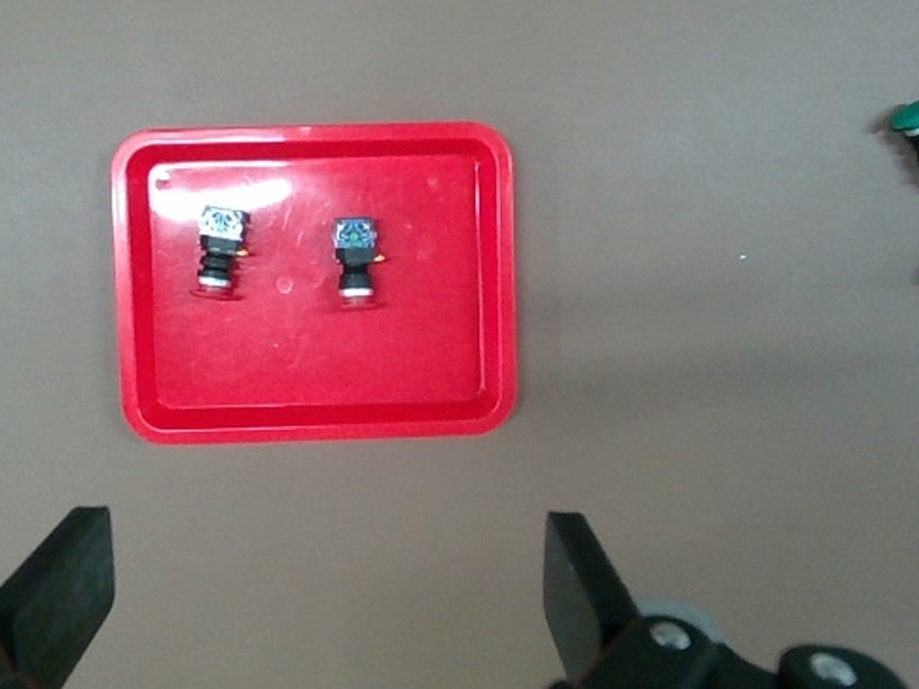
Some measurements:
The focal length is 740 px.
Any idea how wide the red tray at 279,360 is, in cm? Approx. 33.2 centimeters.
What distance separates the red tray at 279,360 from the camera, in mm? Approx. 646 millimeters.
